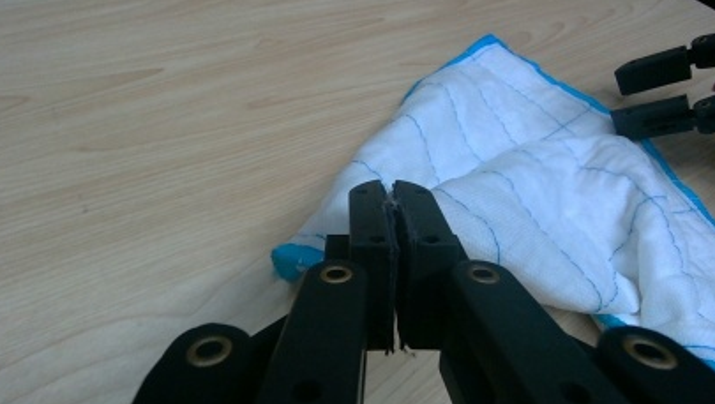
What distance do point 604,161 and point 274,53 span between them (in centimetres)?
22.2

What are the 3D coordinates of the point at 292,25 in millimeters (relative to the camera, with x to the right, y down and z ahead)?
(-49, -134, 287)

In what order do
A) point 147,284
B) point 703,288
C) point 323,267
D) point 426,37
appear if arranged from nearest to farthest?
point 323,267, point 147,284, point 703,288, point 426,37

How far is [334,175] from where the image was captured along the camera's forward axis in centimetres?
20.7

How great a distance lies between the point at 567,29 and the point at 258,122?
0.30 m

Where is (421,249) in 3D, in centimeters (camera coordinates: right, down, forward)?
(1.3, 1.0, 7.8)

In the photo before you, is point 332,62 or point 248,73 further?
point 332,62

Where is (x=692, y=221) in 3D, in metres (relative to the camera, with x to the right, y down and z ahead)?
(0.189, 0.011, 0.218)

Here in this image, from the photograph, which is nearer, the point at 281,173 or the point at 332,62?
the point at 281,173

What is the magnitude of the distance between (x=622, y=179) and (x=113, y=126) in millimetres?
284

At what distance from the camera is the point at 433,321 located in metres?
0.08

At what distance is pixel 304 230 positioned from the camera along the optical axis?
17.8 centimetres

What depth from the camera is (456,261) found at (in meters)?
0.08

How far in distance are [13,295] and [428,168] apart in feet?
0.63

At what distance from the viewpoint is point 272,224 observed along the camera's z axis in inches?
7.22

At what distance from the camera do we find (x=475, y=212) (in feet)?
0.60

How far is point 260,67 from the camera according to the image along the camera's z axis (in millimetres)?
251

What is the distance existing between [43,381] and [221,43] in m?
0.22

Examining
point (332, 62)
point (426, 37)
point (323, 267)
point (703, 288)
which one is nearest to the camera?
point (323, 267)

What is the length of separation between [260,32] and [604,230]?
254 mm

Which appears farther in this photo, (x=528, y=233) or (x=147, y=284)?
(x=528, y=233)

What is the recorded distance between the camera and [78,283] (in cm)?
15.4

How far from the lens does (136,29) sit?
0.26m
